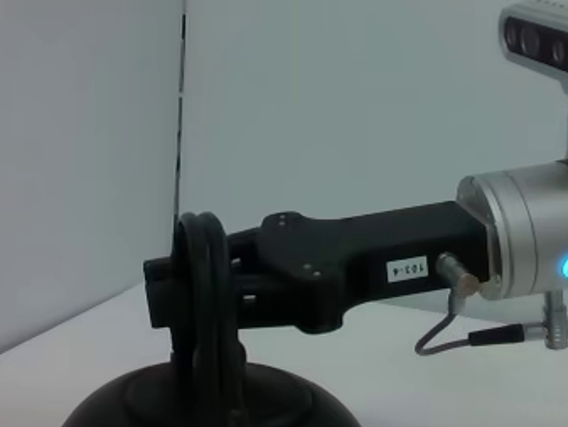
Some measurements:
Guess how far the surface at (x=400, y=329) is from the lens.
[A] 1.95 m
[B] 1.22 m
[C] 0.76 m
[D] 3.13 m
[C] 0.76 m
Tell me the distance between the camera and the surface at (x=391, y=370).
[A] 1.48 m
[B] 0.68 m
[B] 0.68 m
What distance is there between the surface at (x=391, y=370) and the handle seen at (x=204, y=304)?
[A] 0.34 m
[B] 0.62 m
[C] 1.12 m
[A] 0.34 m
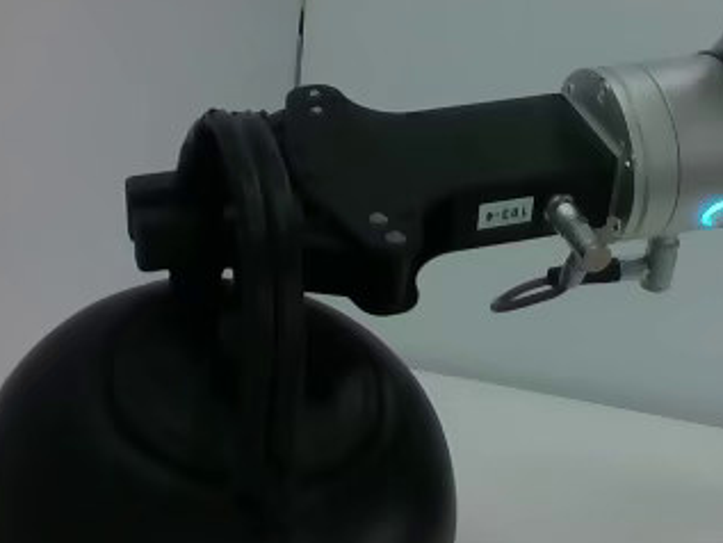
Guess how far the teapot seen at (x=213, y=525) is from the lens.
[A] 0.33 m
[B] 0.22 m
[A] 0.33 m
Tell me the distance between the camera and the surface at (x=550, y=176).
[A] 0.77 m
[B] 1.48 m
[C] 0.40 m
[C] 0.40 m
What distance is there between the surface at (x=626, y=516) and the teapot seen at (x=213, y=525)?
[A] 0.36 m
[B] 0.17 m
[A] 0.36 m
